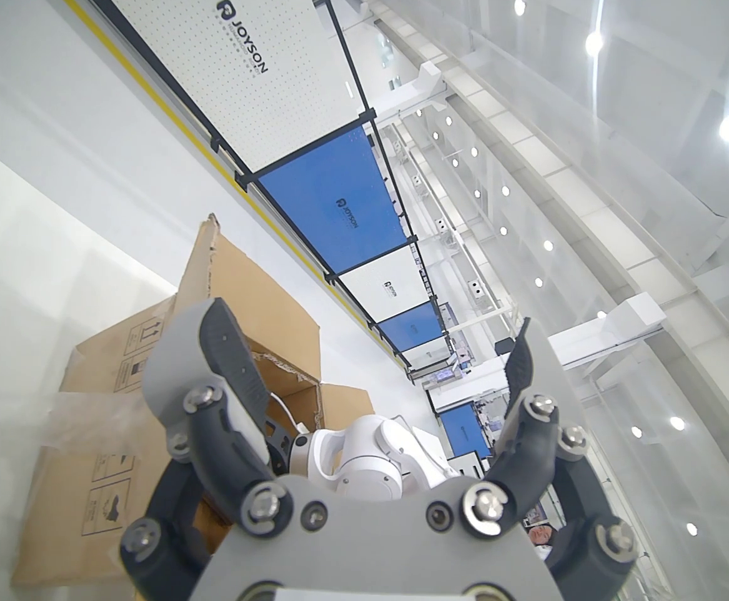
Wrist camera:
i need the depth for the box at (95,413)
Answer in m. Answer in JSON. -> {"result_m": 0.224}
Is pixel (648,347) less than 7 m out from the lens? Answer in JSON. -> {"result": true}
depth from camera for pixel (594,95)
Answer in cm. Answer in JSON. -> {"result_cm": 450.9}
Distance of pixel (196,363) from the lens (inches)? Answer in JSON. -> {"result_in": 3.4}
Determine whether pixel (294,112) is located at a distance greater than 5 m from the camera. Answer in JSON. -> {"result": false}
